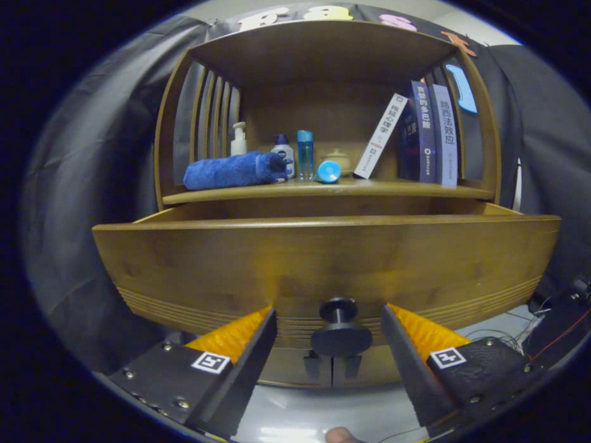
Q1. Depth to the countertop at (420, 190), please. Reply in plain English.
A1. 23.5 cm from the camera.

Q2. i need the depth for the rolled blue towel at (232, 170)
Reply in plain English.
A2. I'd estimate 31.1 cm.

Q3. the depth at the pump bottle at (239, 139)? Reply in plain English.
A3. Somewhere near 48.4 cm.

